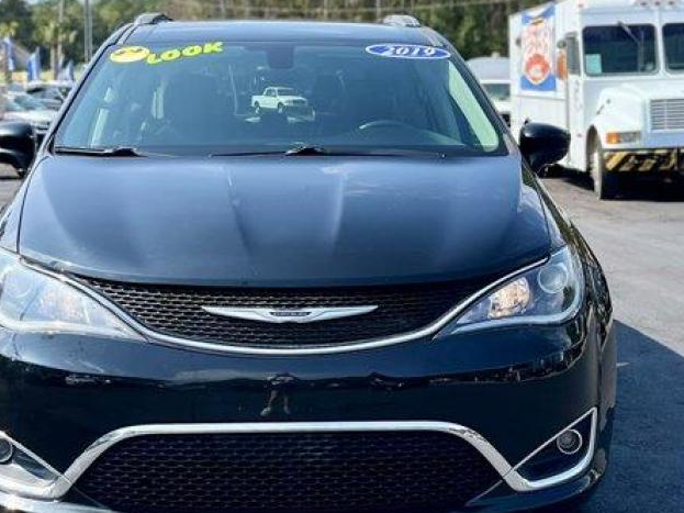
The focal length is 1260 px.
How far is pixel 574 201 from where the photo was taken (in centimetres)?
1870

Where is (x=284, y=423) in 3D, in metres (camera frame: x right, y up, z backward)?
(-0.15, -0.42, -3.26)

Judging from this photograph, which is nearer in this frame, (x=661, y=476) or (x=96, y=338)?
(x=96, y=338)

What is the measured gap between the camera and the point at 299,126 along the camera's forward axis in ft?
15.4

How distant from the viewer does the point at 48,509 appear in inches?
133

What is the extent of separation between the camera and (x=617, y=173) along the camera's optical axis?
18.4 meters

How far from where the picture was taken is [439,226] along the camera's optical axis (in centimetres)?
366

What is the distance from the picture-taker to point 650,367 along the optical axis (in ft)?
21.2

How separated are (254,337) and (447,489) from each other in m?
0.65

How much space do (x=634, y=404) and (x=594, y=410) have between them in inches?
83.5

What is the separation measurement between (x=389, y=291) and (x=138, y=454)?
0.78m

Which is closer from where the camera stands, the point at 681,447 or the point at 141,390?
the point at 141,390

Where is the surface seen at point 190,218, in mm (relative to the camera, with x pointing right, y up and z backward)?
(-440, 112, -3654)

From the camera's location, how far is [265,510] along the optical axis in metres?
3.34

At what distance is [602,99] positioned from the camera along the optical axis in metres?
18.9

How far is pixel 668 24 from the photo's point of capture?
1905cm

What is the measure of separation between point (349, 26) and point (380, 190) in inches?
74.7

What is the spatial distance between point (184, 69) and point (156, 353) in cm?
203

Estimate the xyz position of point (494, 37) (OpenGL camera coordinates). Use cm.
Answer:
(717, 1027, -5879)

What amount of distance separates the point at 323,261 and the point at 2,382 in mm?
921

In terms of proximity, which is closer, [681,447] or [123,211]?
[123,211]
